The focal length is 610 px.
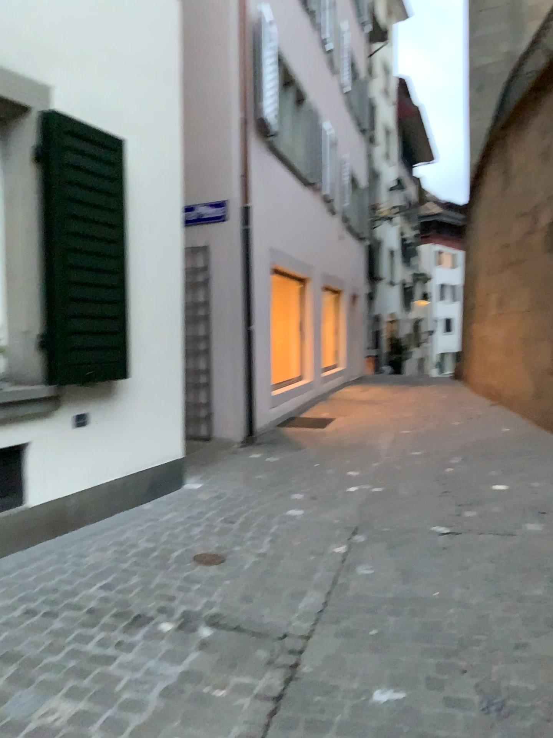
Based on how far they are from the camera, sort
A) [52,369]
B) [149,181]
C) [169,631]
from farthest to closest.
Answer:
[149,181], [52,369], [169,631]

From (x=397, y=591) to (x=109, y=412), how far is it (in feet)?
7.19

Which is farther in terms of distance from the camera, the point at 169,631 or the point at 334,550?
the point at 334,550

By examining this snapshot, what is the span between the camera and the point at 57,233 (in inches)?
138

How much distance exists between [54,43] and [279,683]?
357cm

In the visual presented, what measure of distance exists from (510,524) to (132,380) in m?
2.67

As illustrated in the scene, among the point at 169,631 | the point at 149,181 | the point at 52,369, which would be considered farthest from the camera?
the point at 149,181

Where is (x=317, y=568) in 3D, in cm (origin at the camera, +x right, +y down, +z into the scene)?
(22, 112, 331)

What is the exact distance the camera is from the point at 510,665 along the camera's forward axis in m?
2.29

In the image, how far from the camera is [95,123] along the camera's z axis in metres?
3.92

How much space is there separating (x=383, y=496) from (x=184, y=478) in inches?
62.4

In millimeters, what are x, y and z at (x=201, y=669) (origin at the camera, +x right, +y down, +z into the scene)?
(-281, 1173, 2334)

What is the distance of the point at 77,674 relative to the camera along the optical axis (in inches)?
88.7

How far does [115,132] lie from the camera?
411cm

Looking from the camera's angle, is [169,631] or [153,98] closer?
[169,631]

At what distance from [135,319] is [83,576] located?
1.86 metres

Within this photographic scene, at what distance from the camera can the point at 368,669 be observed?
7.64 feet

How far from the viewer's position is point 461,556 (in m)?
3.37

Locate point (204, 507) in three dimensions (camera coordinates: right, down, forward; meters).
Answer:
(-0.50, 1.02, 4.28)

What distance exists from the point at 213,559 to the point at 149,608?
64 cm

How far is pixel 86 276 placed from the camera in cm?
374

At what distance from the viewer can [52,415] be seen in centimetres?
364
